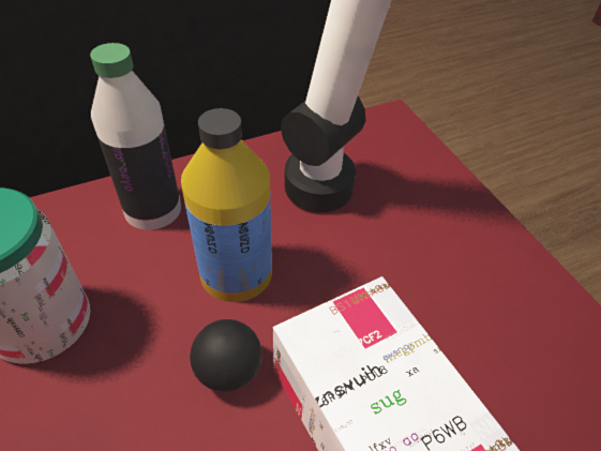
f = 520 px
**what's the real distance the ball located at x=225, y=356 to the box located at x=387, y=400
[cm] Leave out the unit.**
12.3

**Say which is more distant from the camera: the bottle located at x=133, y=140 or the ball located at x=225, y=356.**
bottle

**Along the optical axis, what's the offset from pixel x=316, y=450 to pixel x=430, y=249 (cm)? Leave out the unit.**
13.5

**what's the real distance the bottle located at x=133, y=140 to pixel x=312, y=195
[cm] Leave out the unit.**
18.2

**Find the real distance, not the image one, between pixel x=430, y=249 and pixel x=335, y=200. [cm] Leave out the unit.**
10.9

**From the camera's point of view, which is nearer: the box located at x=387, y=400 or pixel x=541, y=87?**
box located at x=387, y=400

